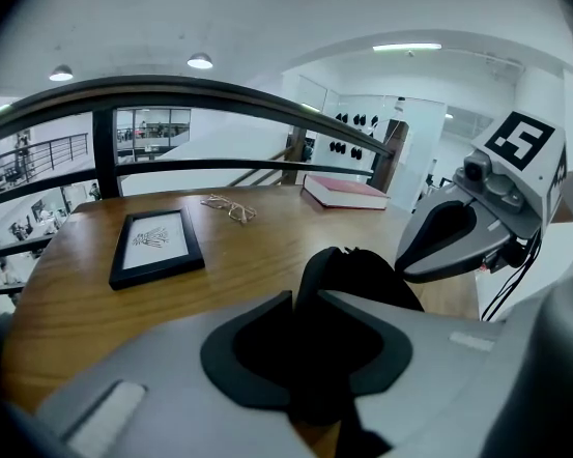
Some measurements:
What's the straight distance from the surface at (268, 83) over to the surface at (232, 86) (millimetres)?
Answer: The distance is about 3206 millimetres.
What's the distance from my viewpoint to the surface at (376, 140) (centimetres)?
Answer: It's about 80 centimetres away.
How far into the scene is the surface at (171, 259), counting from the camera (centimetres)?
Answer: Roughly 16 centimetres from the viewpoint.
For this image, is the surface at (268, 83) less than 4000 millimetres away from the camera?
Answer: Yes.
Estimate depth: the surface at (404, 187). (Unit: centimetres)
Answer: Close to 245 centimetres.
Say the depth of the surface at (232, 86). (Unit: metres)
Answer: 0.32 metres.
